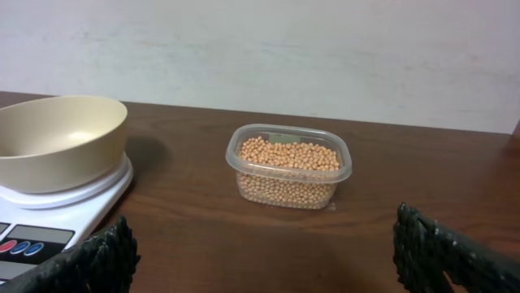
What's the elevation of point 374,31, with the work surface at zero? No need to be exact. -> 8 inches
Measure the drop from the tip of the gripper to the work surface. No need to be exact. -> 7 inches
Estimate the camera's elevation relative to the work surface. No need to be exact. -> 10 inches
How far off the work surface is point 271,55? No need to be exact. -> 5 inches
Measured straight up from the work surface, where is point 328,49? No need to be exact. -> 6 inches
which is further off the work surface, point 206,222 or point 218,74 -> Point 218,74
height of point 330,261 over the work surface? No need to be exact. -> 0 inches
